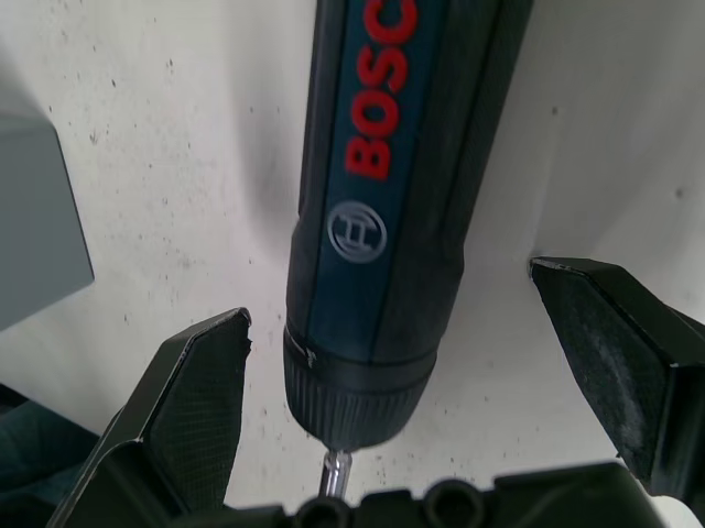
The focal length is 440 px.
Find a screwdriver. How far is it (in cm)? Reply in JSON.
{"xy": [412, 74], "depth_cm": 6.4}
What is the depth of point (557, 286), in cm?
9.2
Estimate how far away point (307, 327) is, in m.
0.089
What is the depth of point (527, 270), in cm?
9.9
